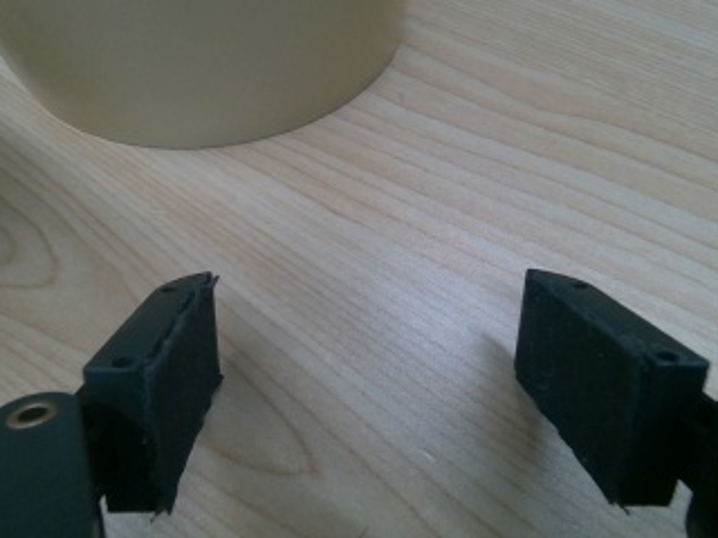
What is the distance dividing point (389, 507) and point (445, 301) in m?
0.046

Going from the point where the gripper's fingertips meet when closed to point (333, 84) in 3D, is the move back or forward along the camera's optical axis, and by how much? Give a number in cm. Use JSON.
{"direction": "forward", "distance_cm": 2.3}

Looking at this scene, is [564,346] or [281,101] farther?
[281,101]

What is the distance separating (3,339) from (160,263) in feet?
0.125

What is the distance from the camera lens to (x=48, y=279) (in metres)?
0.112

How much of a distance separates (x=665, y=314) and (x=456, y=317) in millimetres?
48

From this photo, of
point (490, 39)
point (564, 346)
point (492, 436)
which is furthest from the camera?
point (490, 39)

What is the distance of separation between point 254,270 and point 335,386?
3.5cm

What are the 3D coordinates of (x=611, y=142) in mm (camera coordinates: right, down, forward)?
(72, -36, 145)

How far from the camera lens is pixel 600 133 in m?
0.146

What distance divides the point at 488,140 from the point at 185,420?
113 mm

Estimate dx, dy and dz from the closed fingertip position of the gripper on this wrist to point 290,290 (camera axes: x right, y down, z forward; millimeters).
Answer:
(-18, -1, 2)

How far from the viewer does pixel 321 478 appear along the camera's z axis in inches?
3.70

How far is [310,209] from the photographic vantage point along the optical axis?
5.00 inches

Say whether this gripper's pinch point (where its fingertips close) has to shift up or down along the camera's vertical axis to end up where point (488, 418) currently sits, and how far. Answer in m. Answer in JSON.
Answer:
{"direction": "down", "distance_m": 0.024}

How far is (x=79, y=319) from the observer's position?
108 mm

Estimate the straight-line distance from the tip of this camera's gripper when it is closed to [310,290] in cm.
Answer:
1.3

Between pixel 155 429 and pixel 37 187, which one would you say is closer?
pixel 155 429

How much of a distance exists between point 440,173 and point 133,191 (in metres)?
0.083

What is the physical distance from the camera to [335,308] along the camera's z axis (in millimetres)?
113

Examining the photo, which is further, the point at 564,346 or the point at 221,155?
the point at 221,155

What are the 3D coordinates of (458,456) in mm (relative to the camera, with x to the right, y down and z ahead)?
(20, 37, 98)

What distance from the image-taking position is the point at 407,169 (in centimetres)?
13.6

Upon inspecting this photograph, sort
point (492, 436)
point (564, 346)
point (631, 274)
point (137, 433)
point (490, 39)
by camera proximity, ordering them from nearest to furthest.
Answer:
point (137, 433) → point (564, 346) → point (492, 436) → point (631, 274) → point (490, 39)

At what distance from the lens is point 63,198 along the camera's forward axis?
0.410 feet

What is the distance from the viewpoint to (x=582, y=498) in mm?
95

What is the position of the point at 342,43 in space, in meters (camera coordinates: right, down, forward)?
(-0.005, -0.059, 0.128)
